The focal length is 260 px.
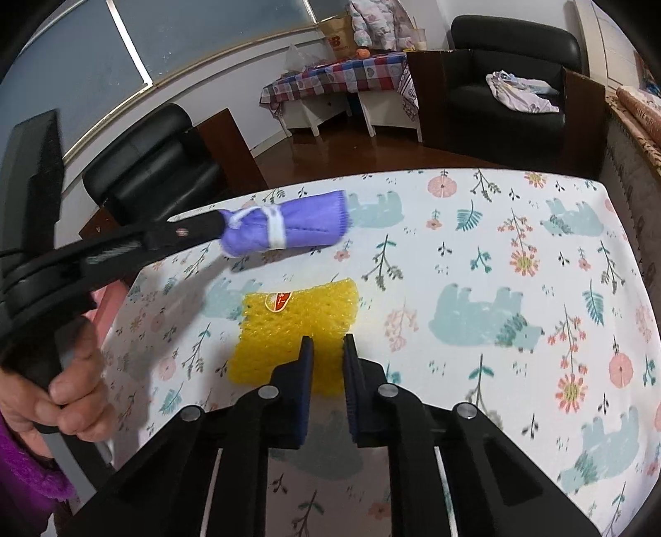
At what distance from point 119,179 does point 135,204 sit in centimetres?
21.9

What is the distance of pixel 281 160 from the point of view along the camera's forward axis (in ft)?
5.372

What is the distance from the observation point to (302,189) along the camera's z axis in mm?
228

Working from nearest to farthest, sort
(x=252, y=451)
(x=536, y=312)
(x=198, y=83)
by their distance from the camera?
1. (x=252, y=451)
2. (x=536, y=312)
3. (x=198, y=83)

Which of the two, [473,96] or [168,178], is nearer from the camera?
[473,96]

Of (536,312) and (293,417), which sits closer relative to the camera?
(293,417)

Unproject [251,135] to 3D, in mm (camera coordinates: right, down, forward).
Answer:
(-635, -1083, 1791)

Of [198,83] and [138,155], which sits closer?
[138,155]

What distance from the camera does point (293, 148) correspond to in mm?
1738

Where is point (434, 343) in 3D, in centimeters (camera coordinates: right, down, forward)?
(5.3, 3.7, 11.8)

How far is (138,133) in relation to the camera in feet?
3.499

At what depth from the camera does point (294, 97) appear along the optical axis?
59.97 inches

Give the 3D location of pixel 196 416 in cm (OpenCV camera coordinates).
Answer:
(-4.1, 4.4, 6.0)

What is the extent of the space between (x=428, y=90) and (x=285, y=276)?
3.944ft

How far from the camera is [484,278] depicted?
0.425 feet

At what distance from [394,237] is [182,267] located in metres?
0.211

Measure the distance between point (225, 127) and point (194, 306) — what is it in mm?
1116

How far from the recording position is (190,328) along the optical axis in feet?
0.586

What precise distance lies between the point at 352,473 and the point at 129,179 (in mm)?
1670

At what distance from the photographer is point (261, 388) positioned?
0.246ft

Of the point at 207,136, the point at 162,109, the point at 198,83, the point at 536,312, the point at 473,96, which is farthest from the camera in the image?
the point at 198,83

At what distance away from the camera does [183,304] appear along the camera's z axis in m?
0.200

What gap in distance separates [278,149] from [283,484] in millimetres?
2072
